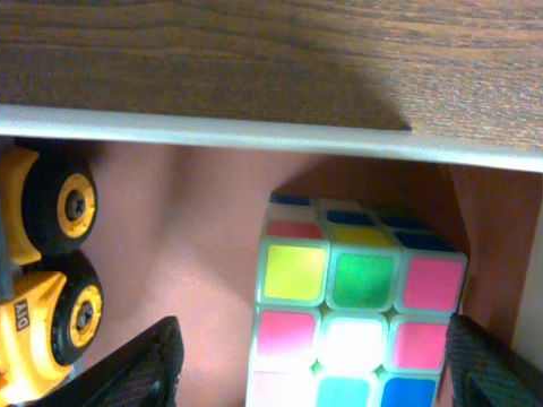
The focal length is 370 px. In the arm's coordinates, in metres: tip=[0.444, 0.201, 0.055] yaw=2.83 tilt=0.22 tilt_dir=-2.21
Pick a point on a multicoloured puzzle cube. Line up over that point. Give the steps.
Multicoloured puzzle cube: at (360, 278)
Going straight down, the gripper lands at: (303, 328)
Error right in the image ≈ 0.014 m
Error up in the image ≈ 0.014 m
Image right, in the arm's axes = (cos(yaw), sin(yaw)) = (cos(2.83), sin(2.83)) = (-0.952, 0.307)
Image up, in the arm's axes = (-sin(yaw), cos(yaw)) = (-0.307, -0.952)
Move = error right × image right + error up × image up = 0.014 × (-0.952, 0.307) + 0.014 × (-0.307, -0.952) = (-0.018, -0.009) m
Goal = tip + move = (0.444, 0.201) + (-0.018, -0.009) = (0.426, 0.192) m
Distance to move = √((-0.018)² + (-0.009)²) = 0.02012 m
Lined up to begin with (within 0.02 m)? 0.02012 ≥ 0.02, so no
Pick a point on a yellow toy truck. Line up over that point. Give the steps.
Yellow toy truck: at (23, 283)
Going straight down, the gripper lands at: (303, 328)
Error right in the image ≈ -0.088 m
Error up in the image ≈ 0.004 m
Image right, in the arm's axes = (cos(yaw), sin(yaw)) = (cos(2.83), sin(2.83)) = (-0.952, 0.307)
Image up, in the arm's axes = (-sin(yaw), cos(yaw)) = (-0.307, -0.952)
Move = error right × image right + error up × image up = -0.088 × (-0.952, 0.307) + 0.004 × (-0.307, -0.952) = (0.083, -0.031) m
Goal = tip + move = (0.444, 0.201) + (0.083, -0.031) = (0.527, 0.170) m
Distance to move = √(0.083² + (-0.031)²) = 0.089 m
Lined up to begin with (within 0.02 m)? 0.089 ≥ 0.02, so no
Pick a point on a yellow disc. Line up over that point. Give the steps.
Yellow disc: at (78, 185)
Going straight down, the gripper lands at: (303, 328)
Error right in the image ≈ -0.069 m
Error up in the image ≈ 0.035 m
Image right, in the arm's axes = (cos(yaw), sin(yaw)) = (cos(2.83), sin(2.83)) = (-0.952, 0.307)
Image up, in the arm's axes = (-sin(yaw), cos(yaw)) = (-0.307, -0.952)
Move = error right × image right + error up × image up = -0.069 × (-0.952, 0.307) + 0.035 × (-0.307, -0.952) = (0.055, -0.055) m
Goal = tip + move = (0.444, 0.201) + (0.055, -0.055) = (0.499, 0.146) m
Distance to move = √(0.055² + (-0.055)²) = 0.078 m
Lined up to begin with (within 0.02 m)? 0.078 ≥ 0.02, so no
